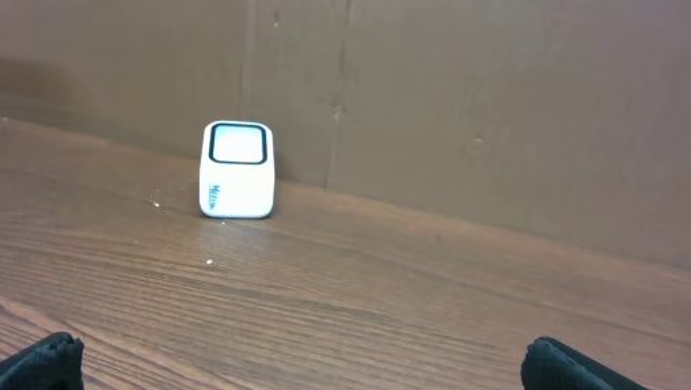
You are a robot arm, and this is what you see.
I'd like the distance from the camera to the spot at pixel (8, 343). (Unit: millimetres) Roughly 310 mm.
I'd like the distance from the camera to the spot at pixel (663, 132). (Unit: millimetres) Roughly 528 mm.
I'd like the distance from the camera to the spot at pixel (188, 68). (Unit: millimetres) Roughly 651 mm.
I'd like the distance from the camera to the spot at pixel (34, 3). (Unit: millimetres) Roughly 682 mm.
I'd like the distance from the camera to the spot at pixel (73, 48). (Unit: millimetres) Roughly 693 mm.
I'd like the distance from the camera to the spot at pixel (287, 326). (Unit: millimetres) Roughly 375 mm.
